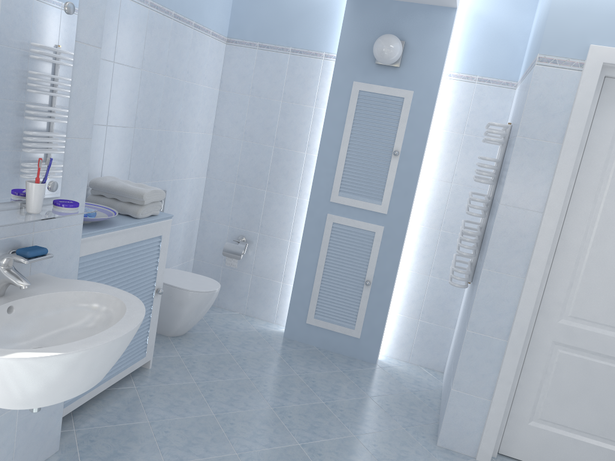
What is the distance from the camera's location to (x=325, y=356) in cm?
372

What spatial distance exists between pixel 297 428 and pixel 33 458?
123cm

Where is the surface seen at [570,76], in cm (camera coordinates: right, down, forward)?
(121, -71, 245)

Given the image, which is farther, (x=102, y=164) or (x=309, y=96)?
(x=309, y=96)

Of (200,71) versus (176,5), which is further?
(200,71)

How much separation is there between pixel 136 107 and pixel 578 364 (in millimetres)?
2771

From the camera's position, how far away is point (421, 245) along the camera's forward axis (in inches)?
147

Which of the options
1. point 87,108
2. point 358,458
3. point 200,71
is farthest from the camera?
point 200,71

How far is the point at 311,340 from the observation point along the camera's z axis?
3852 mm

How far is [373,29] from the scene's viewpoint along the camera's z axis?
3.44 meters

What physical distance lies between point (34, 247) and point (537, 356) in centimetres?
240

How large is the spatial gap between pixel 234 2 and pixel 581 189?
8.85ft

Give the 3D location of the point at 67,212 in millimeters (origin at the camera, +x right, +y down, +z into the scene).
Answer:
(-799, -61, 1774)

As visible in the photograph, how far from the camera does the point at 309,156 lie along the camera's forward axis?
3.88 meters

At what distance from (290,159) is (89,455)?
236 centimetres

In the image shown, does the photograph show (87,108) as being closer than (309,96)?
Yes

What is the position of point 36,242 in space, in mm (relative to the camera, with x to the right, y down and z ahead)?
(-951, 43, 1867)

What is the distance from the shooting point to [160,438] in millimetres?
2480

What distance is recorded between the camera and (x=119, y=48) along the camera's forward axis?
9.26ft

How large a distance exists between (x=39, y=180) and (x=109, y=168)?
1189mm

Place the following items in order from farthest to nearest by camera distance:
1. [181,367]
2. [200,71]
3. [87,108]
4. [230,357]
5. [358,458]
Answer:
[200,71]
[230,357]
[181,367]
[358,458]
[87,108]

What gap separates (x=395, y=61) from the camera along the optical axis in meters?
3.31

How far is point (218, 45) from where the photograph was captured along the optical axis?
3829 millimetres
